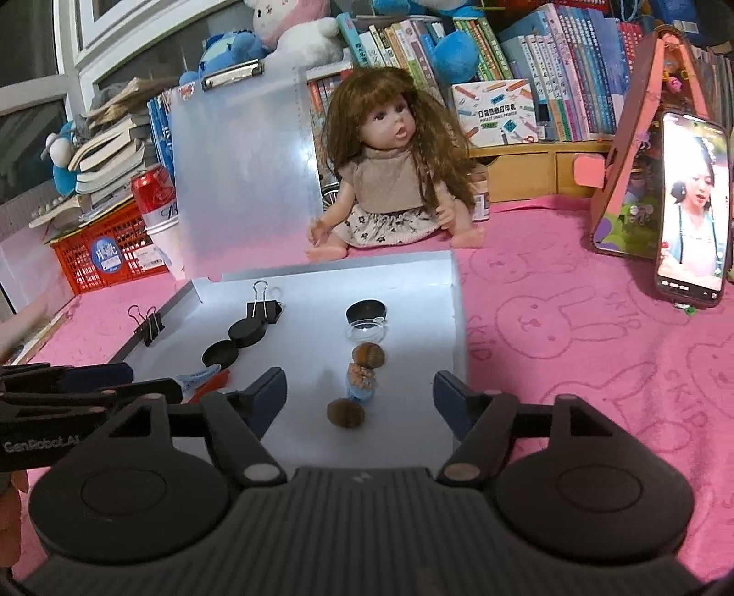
I'd like to know which is nearer the camera: point (383, 375) or point (250, 305).
1: point (383, 375) 2: point (250, 305)
1
Report the depth value at point (292, 188).
1: 325.0 centimetres 2: 166.7 centimetres 3: 43.9 centimetres 4: 85.5 centimetres
3
Hey, which is nearer the camera, point (141, 242) or point (463, 10)?
1: point (141, 242) 2: point (463, 10)
2
In this picture, how far from the camera is point (526, 94)?
1: 75.5 centimetres 2: 38.3 centimetres
2
Find the distance between point (319, 394) and the camera.
1: 22.4 centimetres 2: 14.9 centimetres
1
Can you estimate how far point (319, 394) is from point (250, 305)?
1: 28.4 centimetres 2: 120.2 centimetres 3: 13.8 centimetres 4: 58.4 centimetres
3
